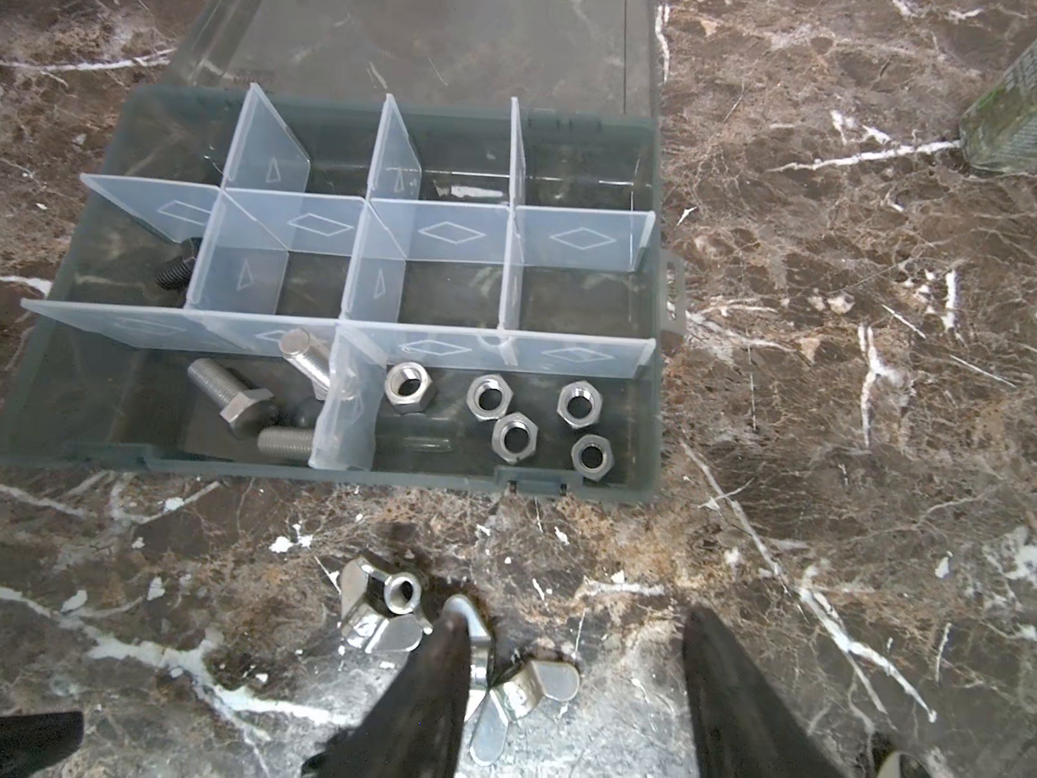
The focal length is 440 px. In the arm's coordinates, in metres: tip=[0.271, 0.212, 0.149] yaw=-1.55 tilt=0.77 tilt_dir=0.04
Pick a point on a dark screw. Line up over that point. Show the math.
Dark screw: at (175, 270)
Spot straight below the gripper: (578, 573)
Gap right in the picture ≈ -0.229 m
Gap up in the picture ≈ 0.153 m
Picture right, in the arm's axes = (cos(yaw), sin(yaw)) = (cos(-1.55), sin(-1.55)) = (0.021, -1.000)
Picture up, in the arm's axes = (-sin(yaw), cos(yaw)) = (1.000, 0.021)
Move = gap right × picture right + gap up × picture up = -0.229 × (0.021, -1.000) + 0.153 × (1.000, 0.021) = (0.148, 0.232) m
New position = tip + move = (0.271, 0.212) + (0.148, 0.232) = (0.419, 0.444) m
Distance to move = √(0.148² + 0.232²) = 0.275 m
Lined up already (within 0.02 m)? 0.275 ≥ 0.02, so no
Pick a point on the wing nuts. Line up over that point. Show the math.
Wing nuts: at (387, 606)
Spot straight below the gripper: (578, 573)
Gap right in the picture ≈ -0.094 m
Gap up in the picture ≈ -0.013 m
Picture right, in the arm's axes = (cos(yaw), sin(yaw)) = (cos(-1.55), sin(-1.55)) = (0.021, -1.000)
Picture up, in the arm's axes = (-sin(yaw), cos(yaw)) = (1.000, 0.021)
Move = gap right × picture right + gap up × picture up = -0.094 × (0.021, -1.000) + (-0.013) × (1.000, 0.021) = (-0.015, 0.094) m
New position = tip + move = (0.271, 0.212) + (-0.015, 0.094) = (0.256, 0.306) m
Distance to move = √((-0.015)² + 0.094²) = 0.095 m
Lined up already (within 0.02 m)? 0.095 ≥ 0.02, so no
